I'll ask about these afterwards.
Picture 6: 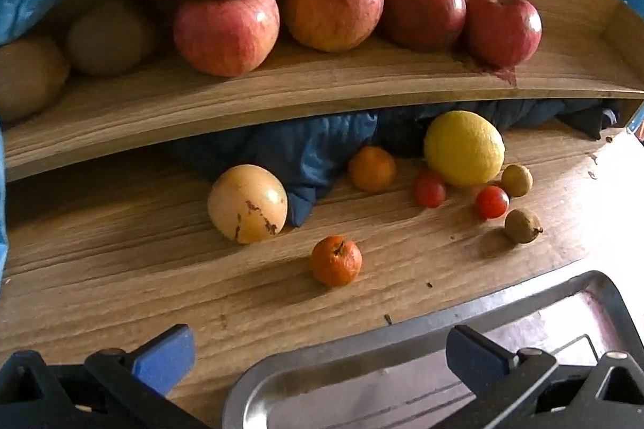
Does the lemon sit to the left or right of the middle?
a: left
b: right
b: right
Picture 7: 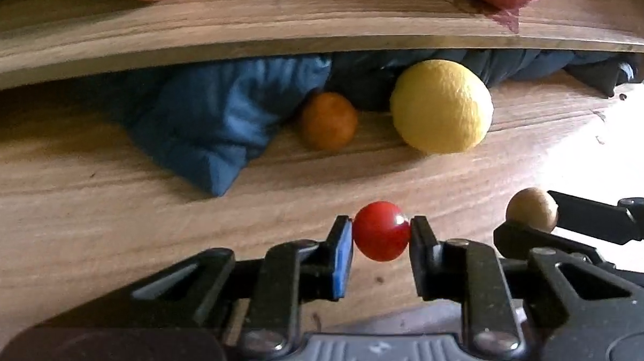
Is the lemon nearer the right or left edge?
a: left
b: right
b: right
